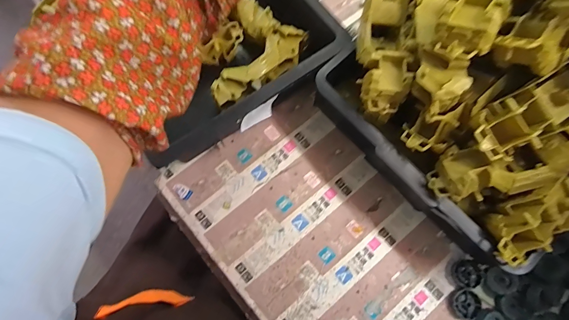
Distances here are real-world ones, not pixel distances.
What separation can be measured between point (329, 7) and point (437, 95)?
12.33 inches

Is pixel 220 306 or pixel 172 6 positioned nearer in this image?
pixel 172 6

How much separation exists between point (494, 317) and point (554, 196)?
0.614 feet

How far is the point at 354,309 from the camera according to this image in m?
0.445

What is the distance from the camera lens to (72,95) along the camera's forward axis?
19.5cm

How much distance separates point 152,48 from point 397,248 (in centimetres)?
40.6

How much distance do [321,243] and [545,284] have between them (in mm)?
295

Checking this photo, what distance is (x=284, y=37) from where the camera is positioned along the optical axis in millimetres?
483

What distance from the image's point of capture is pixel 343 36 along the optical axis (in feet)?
1.425

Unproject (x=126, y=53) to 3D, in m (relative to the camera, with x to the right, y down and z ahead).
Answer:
(-0.110, -0.074, 0.224)

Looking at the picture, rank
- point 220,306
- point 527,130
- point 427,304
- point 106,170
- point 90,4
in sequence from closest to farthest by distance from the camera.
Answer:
point 90,4 → point 106,170 → point 527,130 → point 427,304 → point 220,306

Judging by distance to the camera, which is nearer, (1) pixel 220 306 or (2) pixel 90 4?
(2) pixel 90 4

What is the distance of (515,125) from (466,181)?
0.235ft

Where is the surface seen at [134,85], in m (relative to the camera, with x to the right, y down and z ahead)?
(-0.108, -0.054, 0.232)

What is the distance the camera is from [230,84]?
46.0 cm

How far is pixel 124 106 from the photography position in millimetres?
216

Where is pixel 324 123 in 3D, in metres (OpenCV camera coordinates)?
(0.064, -0.058, 0.510)

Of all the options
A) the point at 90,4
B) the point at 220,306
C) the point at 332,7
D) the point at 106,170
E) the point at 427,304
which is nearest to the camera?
the point at 90,4

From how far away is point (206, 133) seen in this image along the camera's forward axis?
1.408 feet

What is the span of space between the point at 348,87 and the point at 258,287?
0.308 meters

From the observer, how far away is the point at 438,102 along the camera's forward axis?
0.334 metres

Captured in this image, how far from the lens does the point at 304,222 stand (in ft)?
1.549

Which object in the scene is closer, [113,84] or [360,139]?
[113,84]
